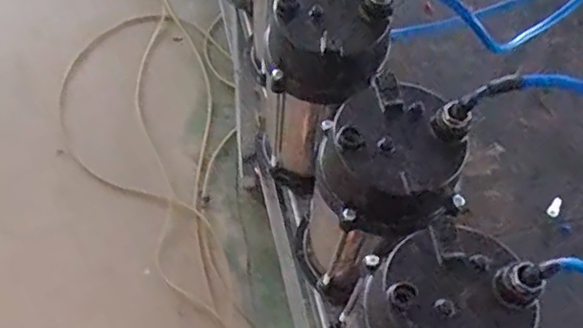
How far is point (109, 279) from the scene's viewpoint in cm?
147.8

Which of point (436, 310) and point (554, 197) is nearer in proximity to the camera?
point (436, 310)

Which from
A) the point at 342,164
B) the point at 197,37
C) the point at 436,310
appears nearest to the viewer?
the point at 436,310

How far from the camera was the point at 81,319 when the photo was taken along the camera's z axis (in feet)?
4.74

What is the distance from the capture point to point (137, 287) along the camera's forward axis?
1480mm

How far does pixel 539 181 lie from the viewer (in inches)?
29.35

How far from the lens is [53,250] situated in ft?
4.85

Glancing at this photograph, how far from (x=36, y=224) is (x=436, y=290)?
1334 mm

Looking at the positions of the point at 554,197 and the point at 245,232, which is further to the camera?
the point at 245,232

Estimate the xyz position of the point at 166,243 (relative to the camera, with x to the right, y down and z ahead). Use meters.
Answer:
(-0.344, 0.218, 1.522)

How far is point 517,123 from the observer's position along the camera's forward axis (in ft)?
2.68

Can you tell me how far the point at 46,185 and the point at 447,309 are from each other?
130.6 cm

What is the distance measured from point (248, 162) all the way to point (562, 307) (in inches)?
38.87

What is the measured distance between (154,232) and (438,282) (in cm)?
121.2

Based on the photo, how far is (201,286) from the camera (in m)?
1.49

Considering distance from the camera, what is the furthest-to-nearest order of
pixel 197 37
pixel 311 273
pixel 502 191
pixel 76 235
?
pixel 197 37 > pixel 76 235 > pixel 502 191 > pixel 311 273

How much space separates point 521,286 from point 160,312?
121.1cm

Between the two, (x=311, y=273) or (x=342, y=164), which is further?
(x=311, y=273)

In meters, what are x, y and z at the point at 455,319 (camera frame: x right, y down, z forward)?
(0.116, 0.112, 0.414)

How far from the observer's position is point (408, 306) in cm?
42.1

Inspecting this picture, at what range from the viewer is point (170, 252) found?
1514 mm

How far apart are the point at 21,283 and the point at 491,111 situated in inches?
49.10

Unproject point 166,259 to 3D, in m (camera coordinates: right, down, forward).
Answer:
(-0.341, 0.259, 1.505)
